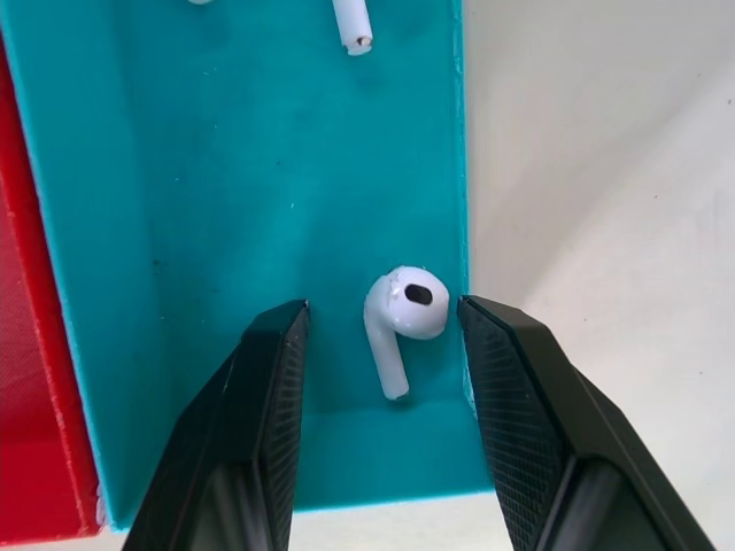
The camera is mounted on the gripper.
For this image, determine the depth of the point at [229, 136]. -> ~0.101 metres
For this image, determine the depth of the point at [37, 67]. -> ~0.071 metres
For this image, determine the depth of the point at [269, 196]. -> ~0.104 metres
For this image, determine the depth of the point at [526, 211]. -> ~0.120 metres
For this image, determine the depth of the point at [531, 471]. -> ~0.065 metres
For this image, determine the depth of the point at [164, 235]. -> ~0.099 metres
